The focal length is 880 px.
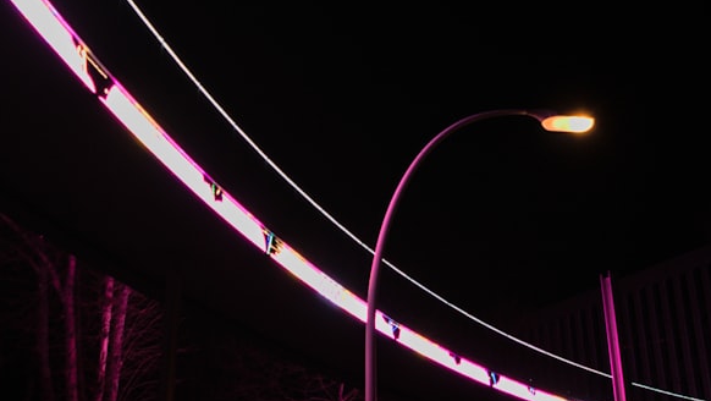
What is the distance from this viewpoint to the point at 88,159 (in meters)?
11.5

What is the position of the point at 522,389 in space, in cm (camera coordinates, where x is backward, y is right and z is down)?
(-2411, 449, 509)

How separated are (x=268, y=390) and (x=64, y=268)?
55.3 ft

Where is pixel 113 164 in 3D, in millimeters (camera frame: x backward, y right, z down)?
(-11580, -3228, -478)

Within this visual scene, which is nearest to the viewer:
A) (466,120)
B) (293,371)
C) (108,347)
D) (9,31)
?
(9,31)

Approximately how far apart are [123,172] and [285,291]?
495cm

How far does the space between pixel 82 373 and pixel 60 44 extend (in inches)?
569

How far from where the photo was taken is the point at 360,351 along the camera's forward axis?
19825 mm

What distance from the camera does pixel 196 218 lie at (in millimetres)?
12906

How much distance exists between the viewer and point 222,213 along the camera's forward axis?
42.3ft

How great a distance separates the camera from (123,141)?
1105 cm

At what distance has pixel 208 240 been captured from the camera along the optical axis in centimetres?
1368

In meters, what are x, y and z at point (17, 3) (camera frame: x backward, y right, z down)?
(-8.73, -3.43, -2.00)

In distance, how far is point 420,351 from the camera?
20137 millimetres

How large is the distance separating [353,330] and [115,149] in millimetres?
8484

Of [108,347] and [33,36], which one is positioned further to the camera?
[108,347]

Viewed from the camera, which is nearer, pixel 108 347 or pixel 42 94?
pixel 42 94

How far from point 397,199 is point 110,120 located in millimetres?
5956

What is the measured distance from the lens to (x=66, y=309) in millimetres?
21691

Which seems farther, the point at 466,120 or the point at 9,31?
the point at 466,120

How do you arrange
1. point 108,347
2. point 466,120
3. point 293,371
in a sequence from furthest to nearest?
point 293,371 > point 108,347 > point 466,120

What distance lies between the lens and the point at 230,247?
14.0 metres

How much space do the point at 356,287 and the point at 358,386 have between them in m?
5.10
